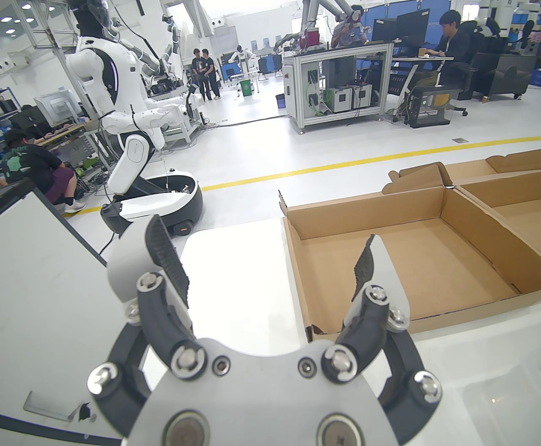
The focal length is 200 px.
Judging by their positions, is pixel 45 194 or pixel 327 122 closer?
pixel 45 194

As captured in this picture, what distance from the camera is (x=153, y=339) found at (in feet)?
0.223

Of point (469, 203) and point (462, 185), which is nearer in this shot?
point (469, 203)

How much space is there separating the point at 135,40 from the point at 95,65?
3.527 m

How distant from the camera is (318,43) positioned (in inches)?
98.86

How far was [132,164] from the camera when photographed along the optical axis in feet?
4.367

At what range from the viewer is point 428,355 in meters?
0.230

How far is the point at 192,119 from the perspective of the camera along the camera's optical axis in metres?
3.818

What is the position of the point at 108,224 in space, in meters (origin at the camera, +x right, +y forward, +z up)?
(-1.129, 1.425, 0.012)

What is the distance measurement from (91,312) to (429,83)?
148.23 inches

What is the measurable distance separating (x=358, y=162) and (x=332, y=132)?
91.1cm

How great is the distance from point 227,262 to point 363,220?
0.284 meters

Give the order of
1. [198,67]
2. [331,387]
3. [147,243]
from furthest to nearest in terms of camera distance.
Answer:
[198,67]
[147,243]
[331,387]

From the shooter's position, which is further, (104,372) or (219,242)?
(219,242)

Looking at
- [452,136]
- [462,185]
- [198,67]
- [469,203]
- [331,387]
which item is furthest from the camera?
[198,67]

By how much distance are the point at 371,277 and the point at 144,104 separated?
59.42 inches

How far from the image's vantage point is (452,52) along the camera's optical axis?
7.210 ft

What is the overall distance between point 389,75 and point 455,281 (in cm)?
330.4

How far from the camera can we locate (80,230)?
6.539 ft

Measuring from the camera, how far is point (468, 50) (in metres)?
2.079

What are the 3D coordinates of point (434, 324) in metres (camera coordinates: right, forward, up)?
(0.203, 0.228, -0.117)

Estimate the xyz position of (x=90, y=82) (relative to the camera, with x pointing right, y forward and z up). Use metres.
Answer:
(-0.850, 0.911, 0.701)

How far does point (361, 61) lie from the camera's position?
122.35 inches
